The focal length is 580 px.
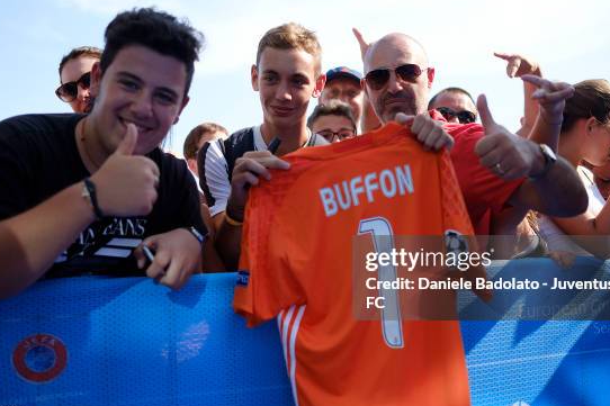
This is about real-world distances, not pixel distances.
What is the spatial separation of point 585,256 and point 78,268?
2.37 metres

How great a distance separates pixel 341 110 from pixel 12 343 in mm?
2907

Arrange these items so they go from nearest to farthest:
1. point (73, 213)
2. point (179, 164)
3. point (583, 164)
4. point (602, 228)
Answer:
point (73, 213)
point (179, 164)
point (602, 228)
point (583, 164)

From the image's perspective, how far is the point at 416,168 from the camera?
2320 millimetres

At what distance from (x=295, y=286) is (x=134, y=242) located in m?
0.64

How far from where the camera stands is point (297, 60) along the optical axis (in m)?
3.20

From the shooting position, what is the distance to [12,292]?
1861 millimetres

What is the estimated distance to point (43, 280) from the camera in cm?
206

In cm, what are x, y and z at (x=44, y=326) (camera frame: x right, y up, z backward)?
(-93, -44, -204)

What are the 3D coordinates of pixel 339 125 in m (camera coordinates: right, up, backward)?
(0.25, 0.57, -4.27)

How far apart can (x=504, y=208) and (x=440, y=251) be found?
52 centimetres

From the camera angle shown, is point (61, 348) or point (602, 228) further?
point (602, 228)

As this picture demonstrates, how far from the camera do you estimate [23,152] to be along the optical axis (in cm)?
193

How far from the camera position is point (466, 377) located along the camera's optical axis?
2.18m

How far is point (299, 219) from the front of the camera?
2278 millimetres

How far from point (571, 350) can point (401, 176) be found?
1334mm

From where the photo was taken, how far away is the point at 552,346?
280cm

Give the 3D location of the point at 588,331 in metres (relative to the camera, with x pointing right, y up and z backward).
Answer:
(1.40, -0.64, -2.91)

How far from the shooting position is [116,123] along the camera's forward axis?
2117 millimetres

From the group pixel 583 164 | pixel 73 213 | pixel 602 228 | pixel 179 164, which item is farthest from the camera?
pixel 583 164

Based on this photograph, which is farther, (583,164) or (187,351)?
(583,164)

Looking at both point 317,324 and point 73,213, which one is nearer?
point 73,213

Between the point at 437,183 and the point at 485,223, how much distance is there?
48 centimetres
